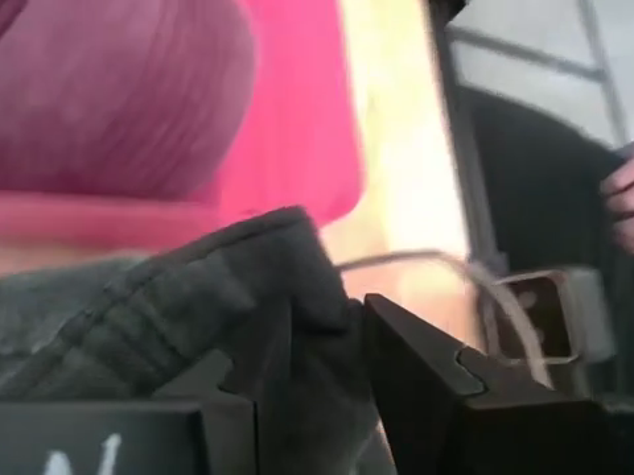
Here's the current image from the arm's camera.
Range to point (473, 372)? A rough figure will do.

It's 0.07m away.

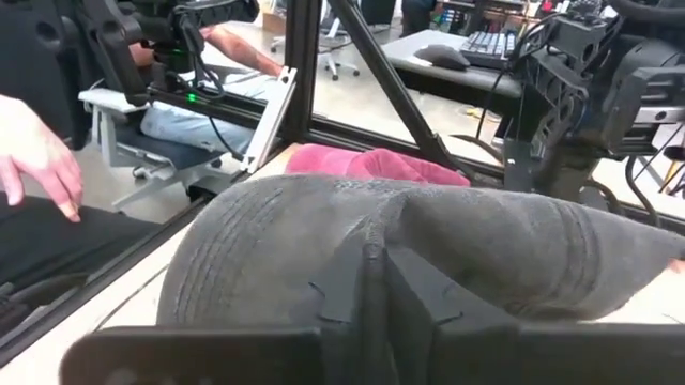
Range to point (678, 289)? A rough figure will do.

It's 0.36m away.

